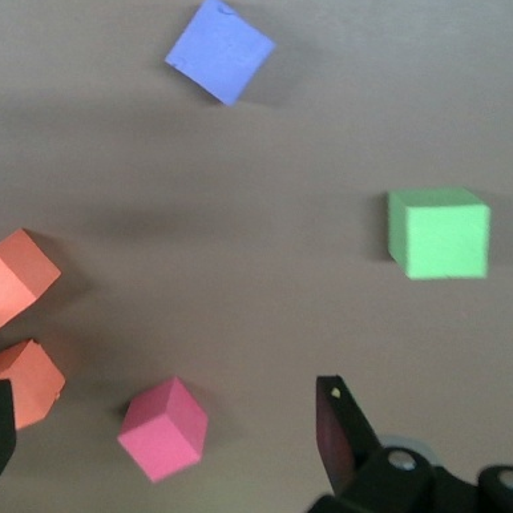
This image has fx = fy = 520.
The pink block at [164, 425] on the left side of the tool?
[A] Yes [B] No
[A]
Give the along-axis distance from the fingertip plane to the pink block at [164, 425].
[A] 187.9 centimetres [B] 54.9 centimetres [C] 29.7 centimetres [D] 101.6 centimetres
[C]
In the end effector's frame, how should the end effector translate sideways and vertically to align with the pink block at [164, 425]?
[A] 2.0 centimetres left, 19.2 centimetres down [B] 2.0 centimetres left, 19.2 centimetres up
[A]
